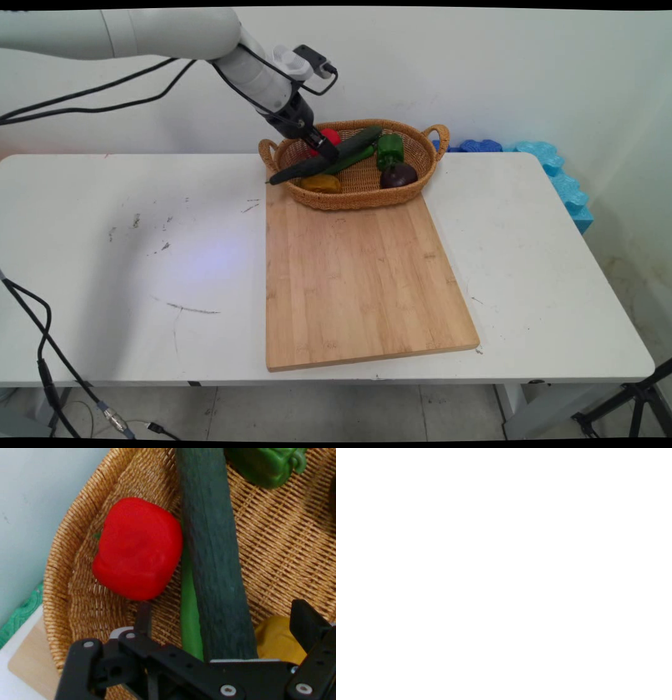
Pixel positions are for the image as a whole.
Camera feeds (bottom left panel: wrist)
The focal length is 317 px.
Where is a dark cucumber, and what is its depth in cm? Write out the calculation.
Pixel: (213, 553)
Edge pixels: (190, 557), (238, 549)
Span in the image = sqrt((238 - 190)**2 + (557 - 549)**2) = 49 px
Real span ~ 3.4 cm
Distance = focal length * real span / span in the image = 317 * 3.4 / 49 = 22.0 cm
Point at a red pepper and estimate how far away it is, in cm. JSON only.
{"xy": [137, 547], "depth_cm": 22.9}
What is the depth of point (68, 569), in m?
0.240
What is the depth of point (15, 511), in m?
0.331
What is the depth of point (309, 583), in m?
0.278
